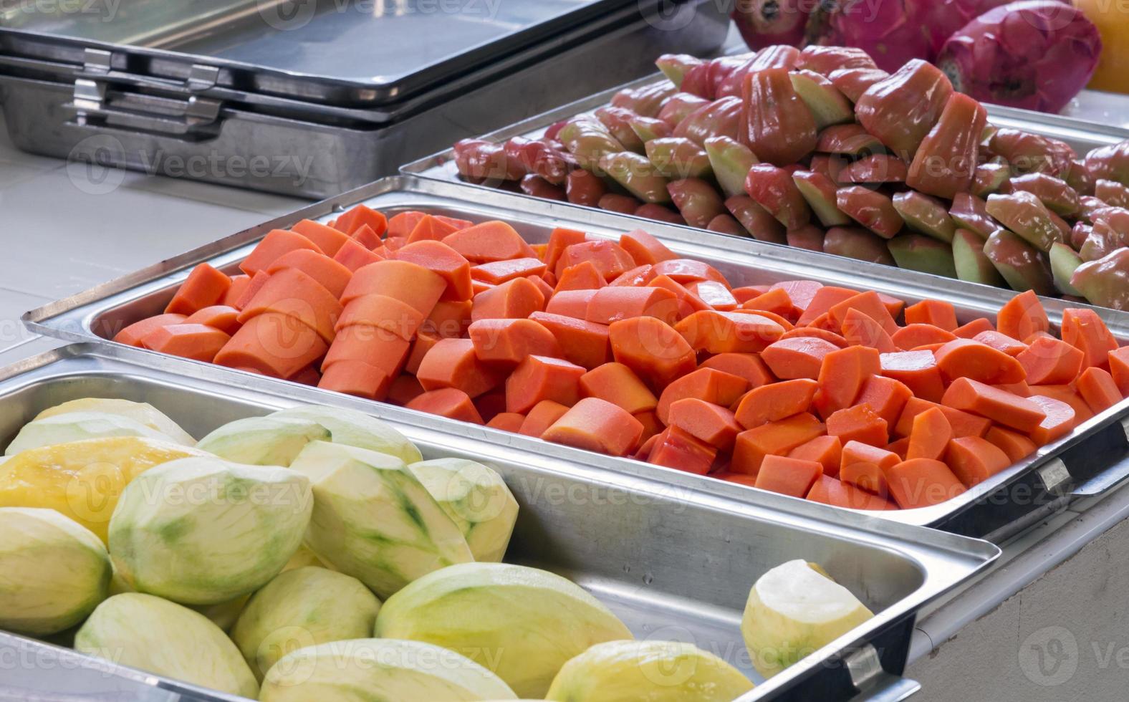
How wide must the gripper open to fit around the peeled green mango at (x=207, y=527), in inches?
3 inches
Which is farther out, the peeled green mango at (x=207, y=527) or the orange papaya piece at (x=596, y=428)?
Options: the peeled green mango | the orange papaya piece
the orange papaya piece
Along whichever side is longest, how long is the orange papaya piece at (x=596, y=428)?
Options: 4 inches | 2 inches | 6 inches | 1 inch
2 inches
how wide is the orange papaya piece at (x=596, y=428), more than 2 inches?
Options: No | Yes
No
